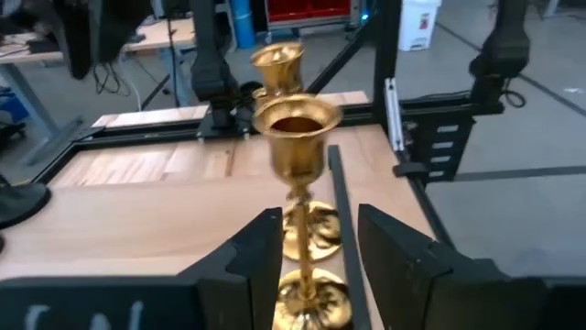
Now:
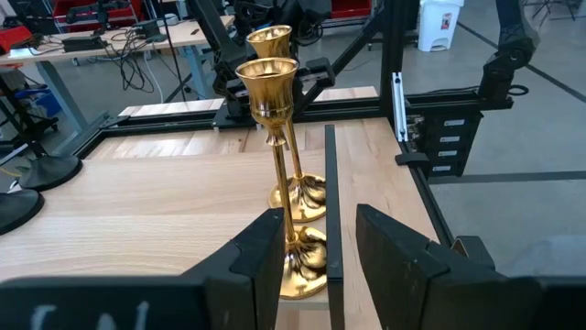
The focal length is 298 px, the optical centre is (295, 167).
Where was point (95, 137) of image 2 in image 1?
[67, 151]
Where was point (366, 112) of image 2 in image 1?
[359, 119]
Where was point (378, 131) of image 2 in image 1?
[372, 139]
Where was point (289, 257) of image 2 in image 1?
[304, 317]
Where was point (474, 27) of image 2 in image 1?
[451, 26]
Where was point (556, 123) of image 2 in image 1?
[532, 120]
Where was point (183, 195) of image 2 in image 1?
[172, 231]
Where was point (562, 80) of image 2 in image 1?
[535, 78]
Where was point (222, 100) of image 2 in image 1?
[206, 108]
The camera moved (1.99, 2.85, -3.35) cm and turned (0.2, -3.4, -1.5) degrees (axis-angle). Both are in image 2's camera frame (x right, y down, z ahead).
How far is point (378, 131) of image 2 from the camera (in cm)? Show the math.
Match in image 1: (372, 139)
Lens distortion: small
With the camera's turn undone = (372, 139) rotated by (-0.2, 3.4, 1.5) degrees = (392, 142)
Disparity in x = 392 - 378 = 14 px
Pixels from centre = 392 - 295 = 97 px
Depth = (focal length × move right - pixels from centre × move ahead) / disparity = (298 × 1.99 - 97 × (-3.35)) / 14 = (593.02 - (-324.95)) / 14 = 917.97 / 14 = 65.6 cm
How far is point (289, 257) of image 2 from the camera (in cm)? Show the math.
Match in image 1: (304, 317)
Lens distortion: small
With the camera's turn undone = (304, 317) rotated by (-0.2, 3.4, 1.5) degrees = (318, 319)
Disparity in y = 319 - 257 = 62 px
Pixels from centre = 319 - 167 = 152 px
Depth = (focal length × move down - pixels from centre × move ahead) / disparity = (298 × 2.85 - 152 × (-3.35)) / 62 = (849.3 - (-509.2)) / 62 = 1358.5 / 62 = 21.9 cm
